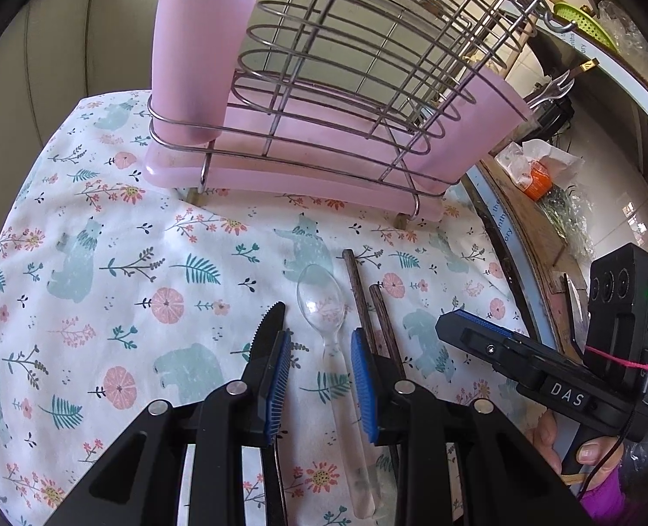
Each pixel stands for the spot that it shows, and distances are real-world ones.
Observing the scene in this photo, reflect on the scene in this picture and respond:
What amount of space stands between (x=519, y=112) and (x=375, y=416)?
0.215 metres

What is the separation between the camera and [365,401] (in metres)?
0.081

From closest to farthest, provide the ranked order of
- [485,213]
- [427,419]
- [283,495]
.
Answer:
[427,419] → [283,495] → [485,213]

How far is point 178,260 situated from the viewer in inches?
5.83

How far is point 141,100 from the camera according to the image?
0.195m

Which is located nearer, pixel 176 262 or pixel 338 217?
pixel 176 262

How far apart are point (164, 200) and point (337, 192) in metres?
0.128

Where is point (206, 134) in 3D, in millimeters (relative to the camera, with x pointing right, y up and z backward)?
(-76, 85, -147)

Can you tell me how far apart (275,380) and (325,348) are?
7.6 centimetres

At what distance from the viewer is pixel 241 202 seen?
0.616 ft

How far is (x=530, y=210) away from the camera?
0.410 metres

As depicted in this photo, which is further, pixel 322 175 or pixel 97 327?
pixel 322 175

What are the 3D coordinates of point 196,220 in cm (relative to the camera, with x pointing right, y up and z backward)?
(-8.5, 2.9, -16.3)

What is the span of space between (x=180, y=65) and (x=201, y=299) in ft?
0.442

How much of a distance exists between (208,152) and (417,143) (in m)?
0.159

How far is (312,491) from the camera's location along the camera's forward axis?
0.106m

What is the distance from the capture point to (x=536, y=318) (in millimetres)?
317

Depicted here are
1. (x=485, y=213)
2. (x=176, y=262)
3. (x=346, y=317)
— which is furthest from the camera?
(x=485, y=213)

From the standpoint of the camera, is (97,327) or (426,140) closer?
(97,327)

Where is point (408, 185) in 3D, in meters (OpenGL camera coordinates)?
(0.076, 0.070, -0.224)

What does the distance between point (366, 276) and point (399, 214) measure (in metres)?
0.090

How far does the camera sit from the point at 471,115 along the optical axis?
156 mm

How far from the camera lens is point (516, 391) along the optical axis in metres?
0.200
